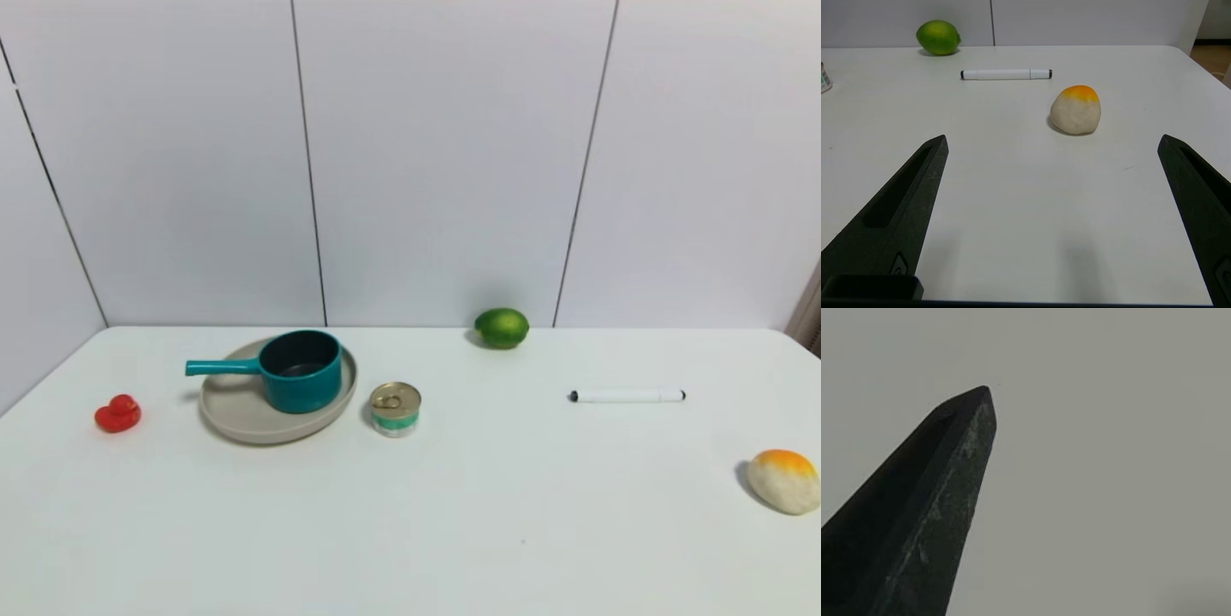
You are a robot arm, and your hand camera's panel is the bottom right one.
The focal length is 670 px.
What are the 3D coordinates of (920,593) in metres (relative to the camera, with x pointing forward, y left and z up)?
(0.093, 0.013, -0.017)

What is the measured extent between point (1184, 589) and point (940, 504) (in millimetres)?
143

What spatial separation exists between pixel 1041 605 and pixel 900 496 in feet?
0.453

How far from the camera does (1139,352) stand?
1.056 ft

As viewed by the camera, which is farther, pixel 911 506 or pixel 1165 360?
pixel 1165 360

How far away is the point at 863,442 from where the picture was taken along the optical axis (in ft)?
0.998

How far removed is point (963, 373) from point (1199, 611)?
0.172 metres

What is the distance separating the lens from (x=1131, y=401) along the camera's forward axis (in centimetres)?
29.7

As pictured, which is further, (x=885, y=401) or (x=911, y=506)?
(x=885, y=401)

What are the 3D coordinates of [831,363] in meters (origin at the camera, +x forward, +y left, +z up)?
(0.353, 0.093, 0.049)

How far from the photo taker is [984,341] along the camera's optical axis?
1.142ft

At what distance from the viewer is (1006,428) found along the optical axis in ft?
0.971

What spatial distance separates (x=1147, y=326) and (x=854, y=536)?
0.270 metres

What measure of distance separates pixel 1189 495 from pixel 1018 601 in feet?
0.243

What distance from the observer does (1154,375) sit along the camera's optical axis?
0.308m

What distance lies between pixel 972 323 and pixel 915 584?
0.931 ft

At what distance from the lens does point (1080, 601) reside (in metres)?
0.226

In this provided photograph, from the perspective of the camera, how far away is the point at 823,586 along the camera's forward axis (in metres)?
0.086

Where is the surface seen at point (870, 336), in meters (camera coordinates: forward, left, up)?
(0.366, 0.078, 0.066)

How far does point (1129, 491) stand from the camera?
257 millimetres
